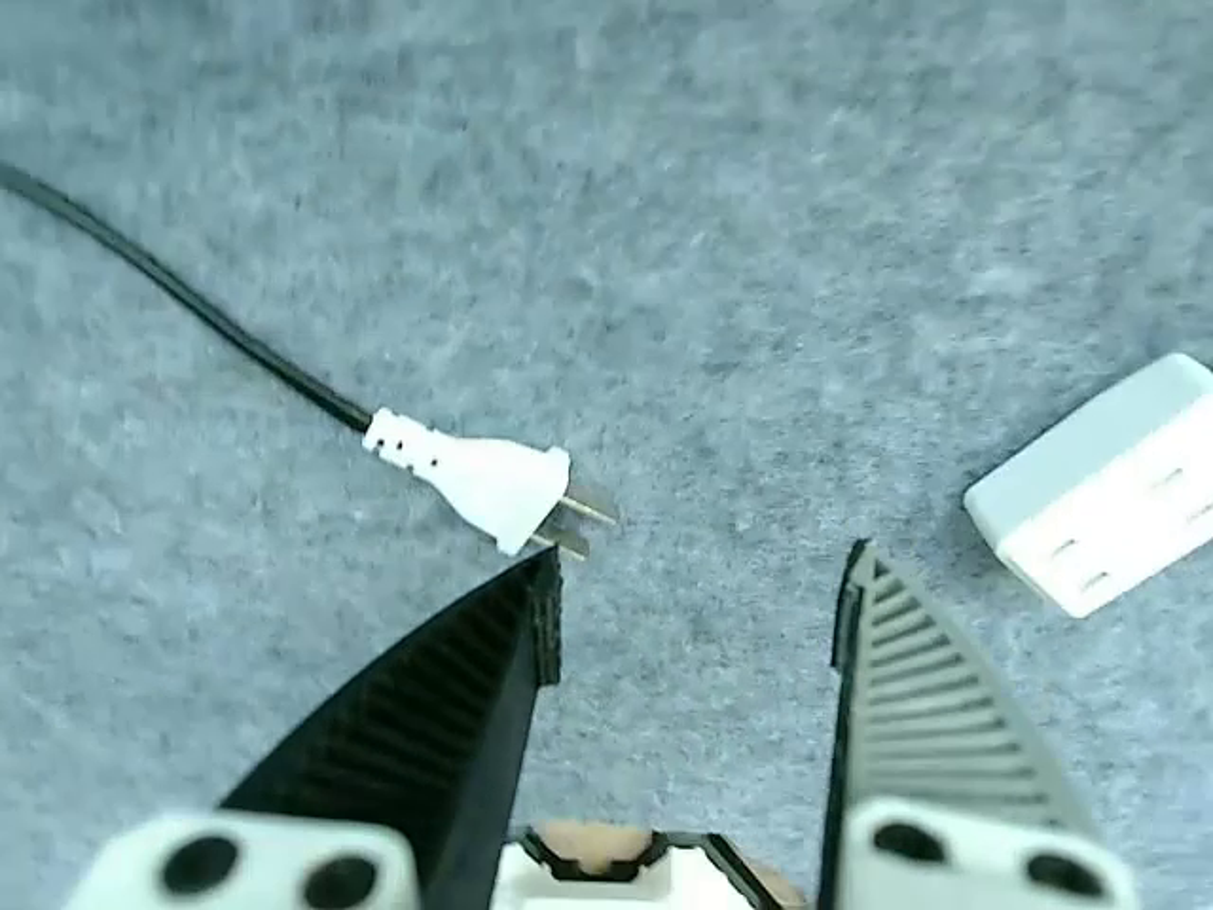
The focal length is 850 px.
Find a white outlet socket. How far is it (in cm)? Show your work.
Location: (1107, 484)
Edges: (1071, 412), (1166, 566)
Size in the image = √((1166 - 1071)² + (566 - 412)²) = 181 px
Physical size ≈ 3.4 cm
Distance from the camera = focal length × physical size / size in the image = 850 × 3.4 / 181 = 16.0 cm
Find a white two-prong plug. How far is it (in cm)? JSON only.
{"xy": [474, 488], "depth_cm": 17.8}
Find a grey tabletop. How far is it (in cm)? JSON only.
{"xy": [795, 228], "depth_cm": 15.0}
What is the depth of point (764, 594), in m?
0.20
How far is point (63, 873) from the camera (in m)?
0.28
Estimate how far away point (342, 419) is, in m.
0.17
